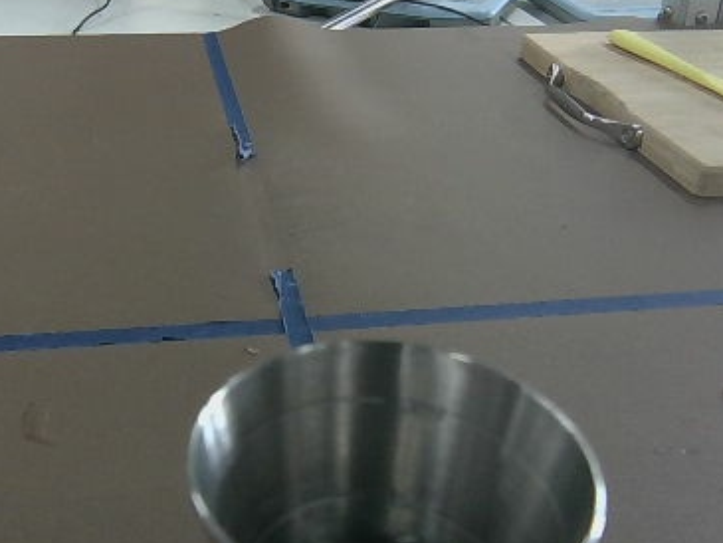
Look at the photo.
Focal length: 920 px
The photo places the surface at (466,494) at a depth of 205 millimetres.
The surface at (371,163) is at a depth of 483 millimetres.
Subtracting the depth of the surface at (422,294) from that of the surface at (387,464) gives -162 millimetres.
